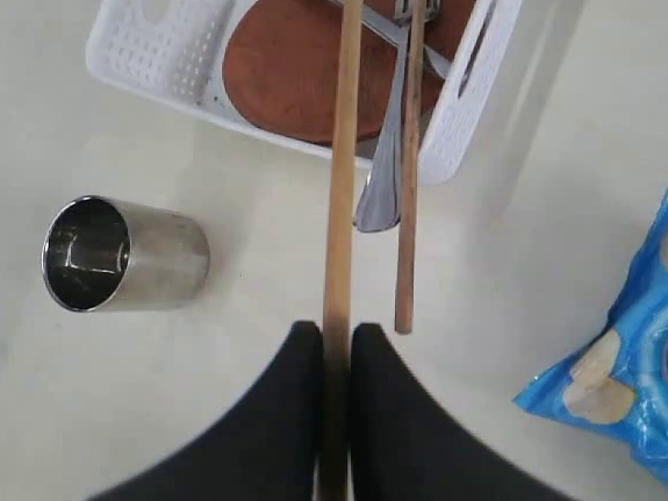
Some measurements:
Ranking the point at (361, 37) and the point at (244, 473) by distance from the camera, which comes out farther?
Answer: Of the point at (361, 37) and the point at (244, 473), the more distant from the viewpoint is the point at (361, 37).
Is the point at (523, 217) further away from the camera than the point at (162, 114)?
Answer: no
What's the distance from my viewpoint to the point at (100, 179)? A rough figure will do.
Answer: In camera coordinates, the point at (100, 179) has a depth of 43 centimetres.
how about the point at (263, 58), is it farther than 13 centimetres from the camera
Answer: yes
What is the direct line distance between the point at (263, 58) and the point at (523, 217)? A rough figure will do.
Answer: distance from the point at (263, 58) to the point at (523, 217) is roughly 17 centimetres
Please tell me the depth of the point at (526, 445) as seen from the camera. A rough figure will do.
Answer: Relative to the camera, the point at (526, 445) sits at a depth of 30 centimetres.
